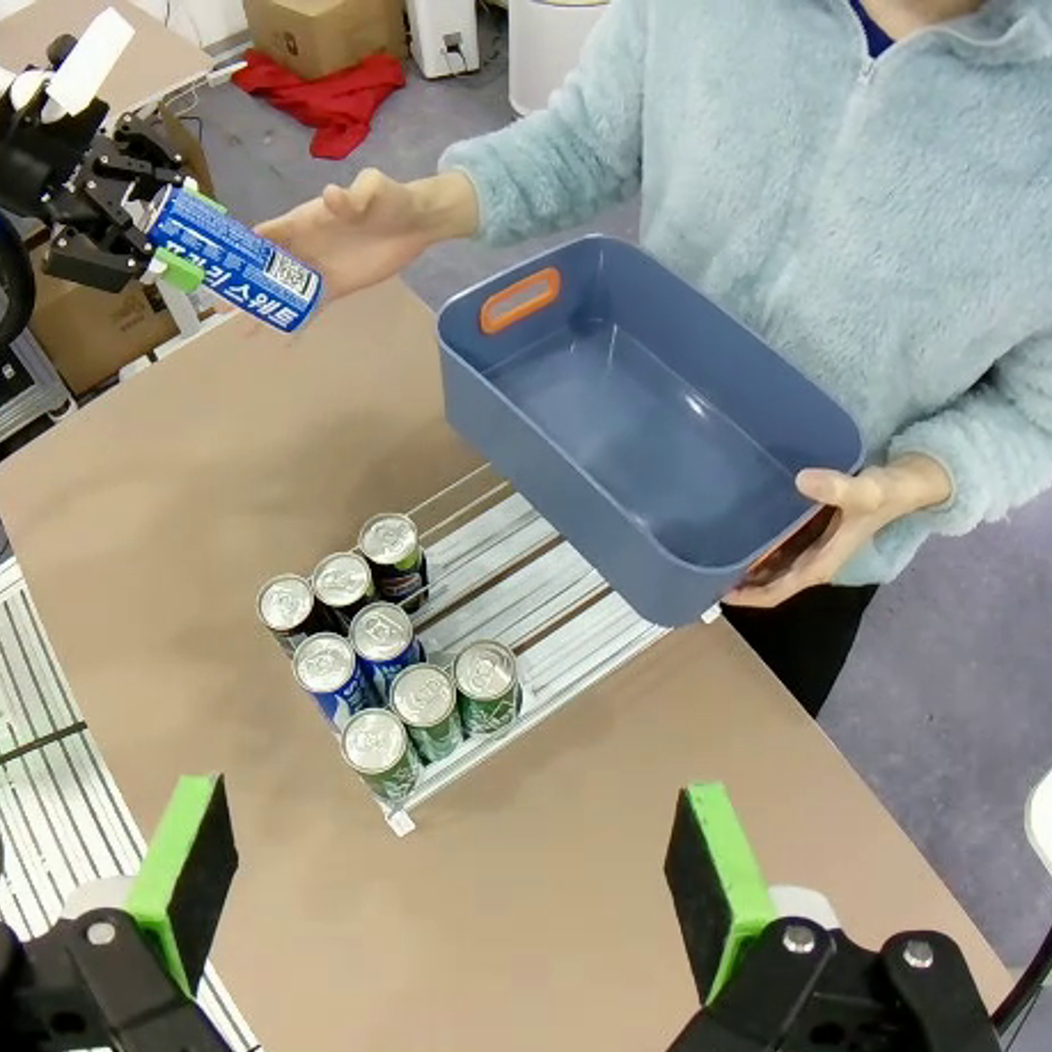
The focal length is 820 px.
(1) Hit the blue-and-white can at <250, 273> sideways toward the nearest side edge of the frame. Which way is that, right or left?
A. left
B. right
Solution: A
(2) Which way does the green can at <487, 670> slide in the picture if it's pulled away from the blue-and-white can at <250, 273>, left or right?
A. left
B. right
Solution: B
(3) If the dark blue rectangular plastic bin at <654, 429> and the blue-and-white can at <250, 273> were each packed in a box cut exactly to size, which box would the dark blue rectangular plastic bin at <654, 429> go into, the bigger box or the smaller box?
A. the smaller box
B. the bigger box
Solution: B
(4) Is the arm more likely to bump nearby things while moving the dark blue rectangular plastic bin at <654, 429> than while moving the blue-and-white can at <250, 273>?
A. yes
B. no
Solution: A
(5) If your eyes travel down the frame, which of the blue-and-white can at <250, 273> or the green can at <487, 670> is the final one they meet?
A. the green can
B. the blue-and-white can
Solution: A
